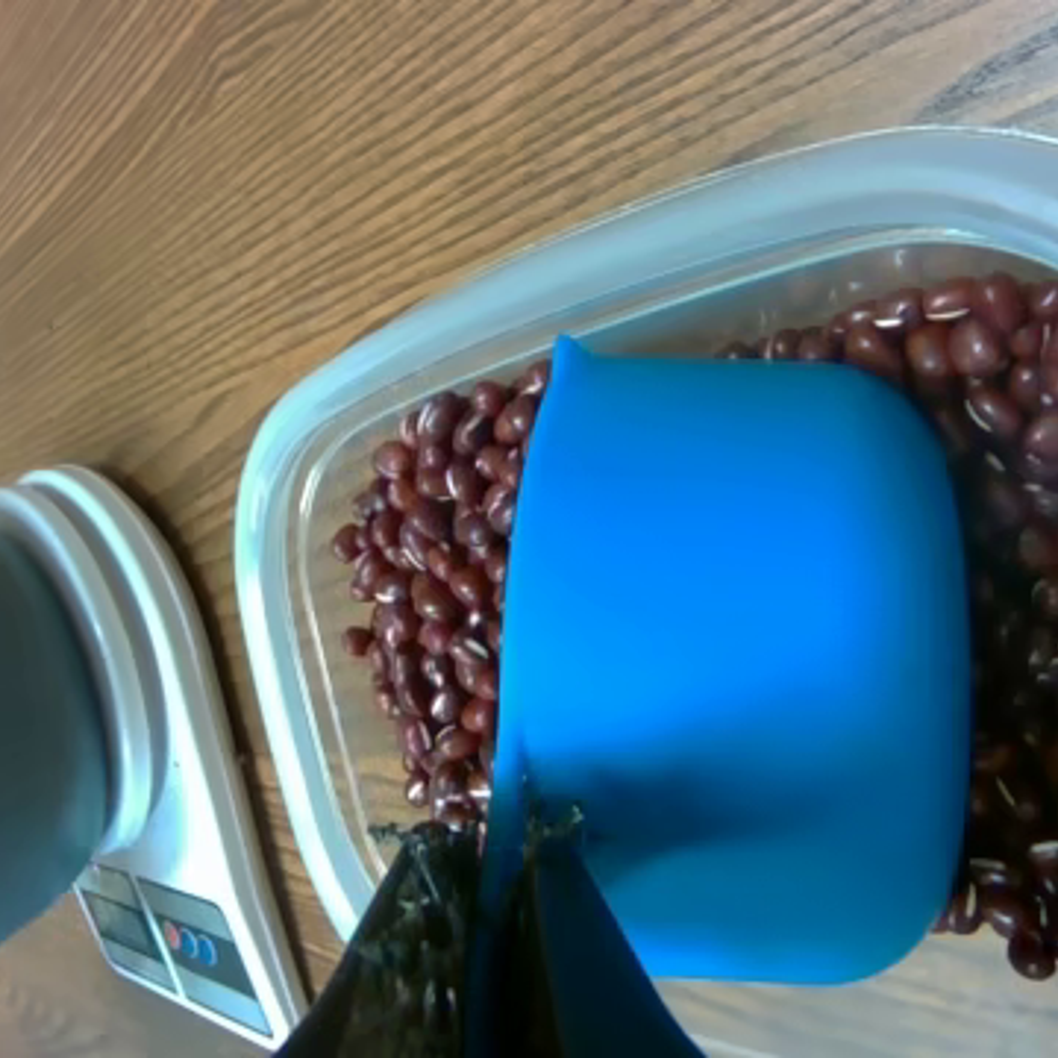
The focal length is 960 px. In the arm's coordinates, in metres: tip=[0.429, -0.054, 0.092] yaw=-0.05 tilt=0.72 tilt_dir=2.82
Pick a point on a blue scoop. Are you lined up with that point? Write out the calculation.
Blue scoop: pixel (736, 689)
Going straight down, the gripper lands at: (582, 826)
Offset right in the image ≈ 0.011 m
Offset up in the image ≈ 0.017 m
Image right, in the arm's axes = (cos(yaw), sin(yaw)) = (cos(-0.05), sin(-0.05)) = (0.999, -0.050)
Image up, in the arm's axes = (-sin(yaw), cos(yaw)) = (0.050, 0.999)
Move = offset right * image right + offset up * image up = 0.011 * (0.999, -0.050) + 0.017 * (0.050, 0.999) = (0.012, 0.016) m
Goal = tip + move = (0.429, -0.054) + (0.012, 0.016) = (0.441, -0.038) m
Distance to move = sqrt(0.012^2 + 0.016^2) = 0.02000 m
Lined up (within 0.02 m)? 0.02000 >= 0.02, so no
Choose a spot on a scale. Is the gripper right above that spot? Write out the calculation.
Scale: pixel (174, 886)
Going straight down, the gripper lands at: (582, 826)
Offset right in the image ≈ -0.237 m
Offset up in the image ≈ -0.157 m
Image right, in the arm's axes = (cos(yaw), sin(yaw)) = (cos(-0.05), sin(-0.05)) = (0.999, -0.050)
Image up, in the arm's axes = (-sin(yaw), cos(yaw)) = (0.050, 0.999)
Move = offset right * image right + offset up * image up = -0.237 * (0.999, -0.050) + (-0.157) * (0.050, 0.999) = (-0.245, -0.145) m
Goal = tip + move = (0.429, -0.054) + (-0.245, -0.145) = (0.184, -0.199) m
Distance to move = sqrt((-0.245)^2 + (-0.145)^2) = 0.285 m
Lined up (within 0.02 m)? 0.285 >= 0.02, so no
